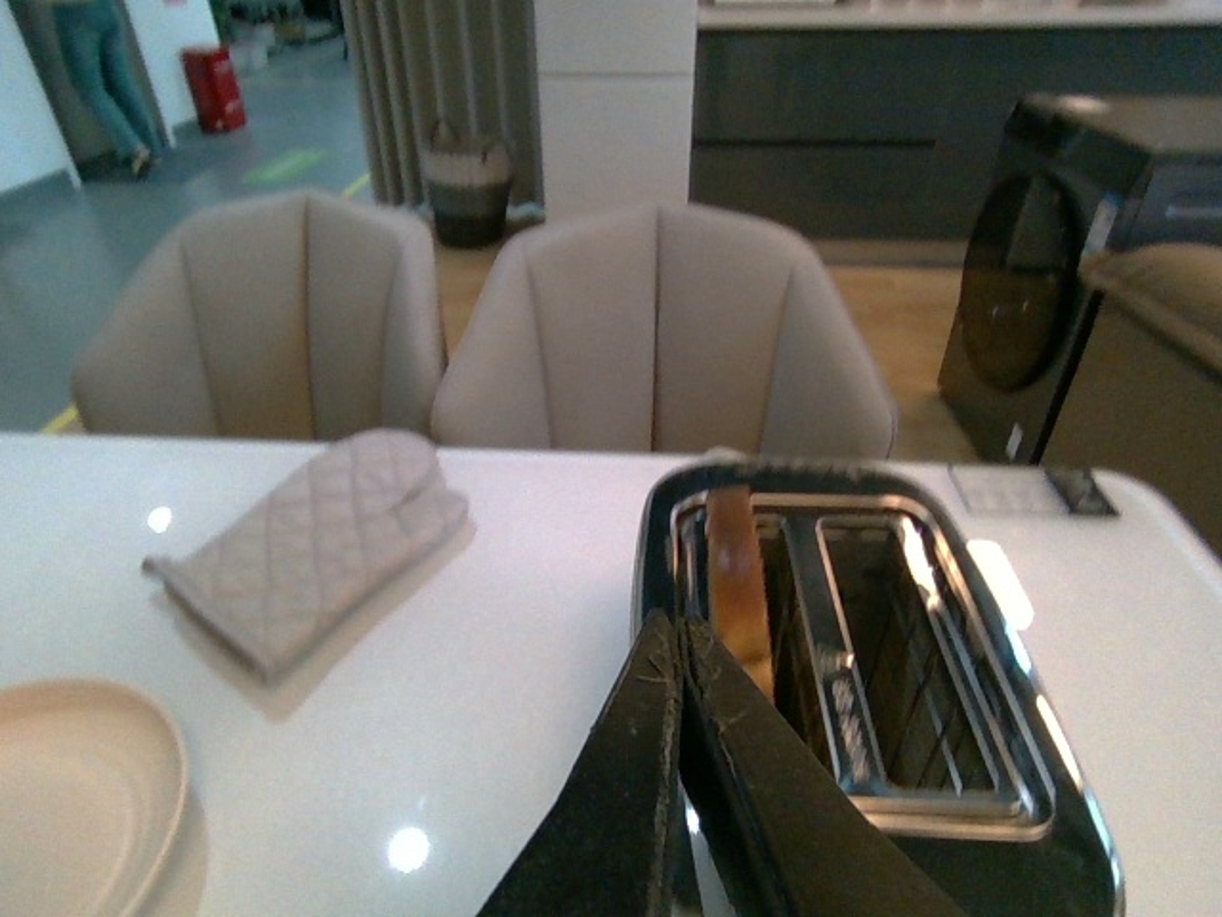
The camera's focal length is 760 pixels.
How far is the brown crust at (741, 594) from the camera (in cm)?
28.7
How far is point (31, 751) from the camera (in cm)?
46.1
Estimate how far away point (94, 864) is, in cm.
40.6
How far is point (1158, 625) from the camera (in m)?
0.57
